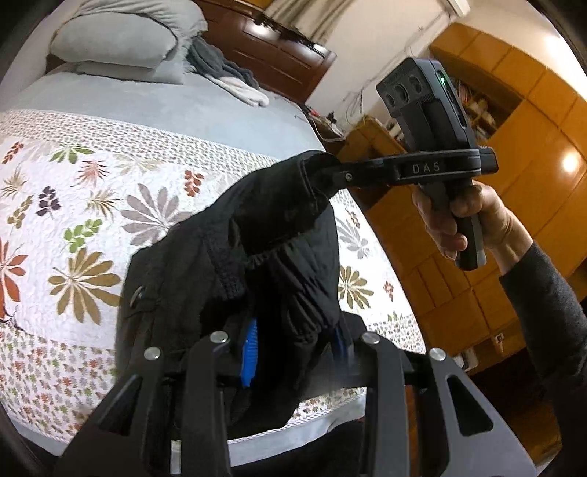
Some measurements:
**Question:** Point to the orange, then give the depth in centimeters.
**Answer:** This photo doesn't show any orange.

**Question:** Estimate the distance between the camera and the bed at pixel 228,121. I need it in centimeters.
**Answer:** 82.2 centimetres

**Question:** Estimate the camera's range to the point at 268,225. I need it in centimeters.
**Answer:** 13.1 centimetres

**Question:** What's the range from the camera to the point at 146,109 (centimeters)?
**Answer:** 57.8 centimetres

